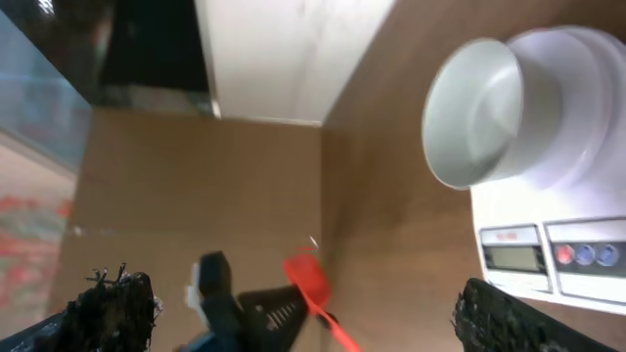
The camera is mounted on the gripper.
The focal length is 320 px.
- How far across, left or right, is the scale at (551, 210) from the jaws in centimeters? Number only. Count left as positive.
= -18.9
- Tool tip moves 6.4 cm along its heading. Still short of the scale at (551, 210) afterwards? Write 1 for yes and 0 for no.
= 1
